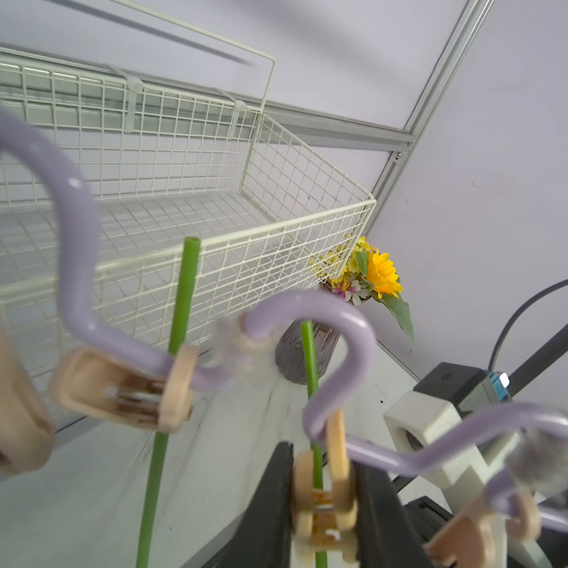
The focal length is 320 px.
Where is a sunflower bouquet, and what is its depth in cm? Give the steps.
Pixel: (368, 279)
Opposite edges: (361, 302), (389, 259)
Apparent size = sqrt((389 - 361)^2 + (302 - 259)^2) = 51 px
Real size: about 7.3 cm
Depth = focal length * real size / apparent size = 320 * 7.3 / 51 = 45.8 cm
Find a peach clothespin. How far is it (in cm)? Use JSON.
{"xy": [323, 511], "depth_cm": 7.8}
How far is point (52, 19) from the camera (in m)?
0.185
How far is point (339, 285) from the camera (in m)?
0.458
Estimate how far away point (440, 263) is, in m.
0.701
